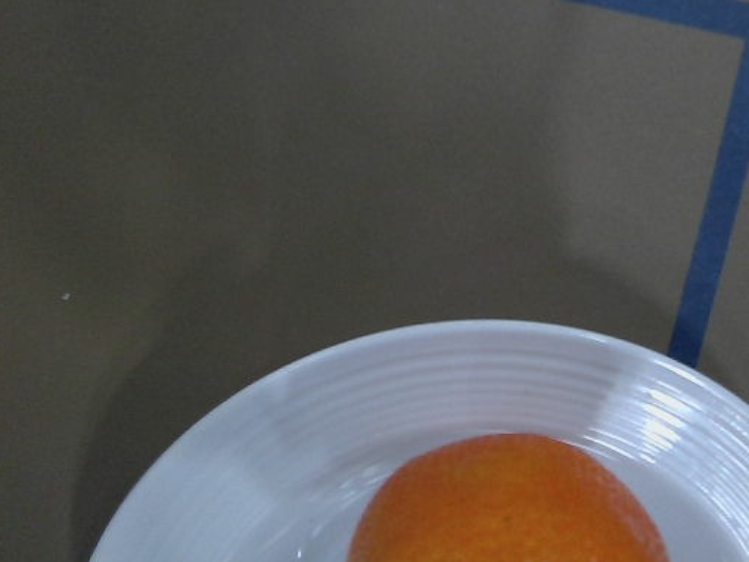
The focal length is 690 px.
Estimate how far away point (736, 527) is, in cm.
17.8
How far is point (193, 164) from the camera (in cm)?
18.8
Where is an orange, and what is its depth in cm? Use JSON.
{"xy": [499, 517], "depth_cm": 12.9}
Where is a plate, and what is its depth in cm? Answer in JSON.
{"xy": [249, 509], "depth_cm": 17.0}
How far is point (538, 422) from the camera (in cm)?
17.2
